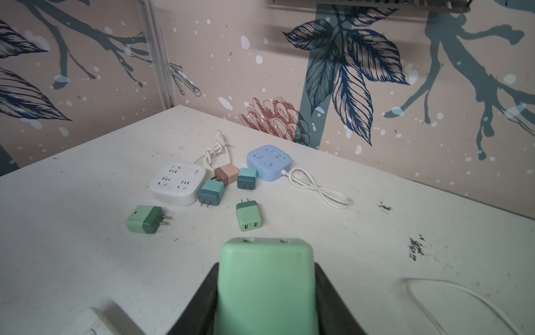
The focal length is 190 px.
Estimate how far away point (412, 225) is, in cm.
39.0
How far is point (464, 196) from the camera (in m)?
0.498
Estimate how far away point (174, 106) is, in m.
0.755
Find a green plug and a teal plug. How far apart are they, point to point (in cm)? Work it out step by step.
Green plug: at (143, 221), depth ≈ 31.8 cm
Teal plug: at (212, 190), depth ≈ 38.4 cm
Difference across the image ≈ 10.6 cm
Depth difference = 38.4 − 31.8 = 6.6 cm
Straight-line distance = √(difference across the image² + depth difference²) = √(10.6² + 6.6²) = 12.5 cm
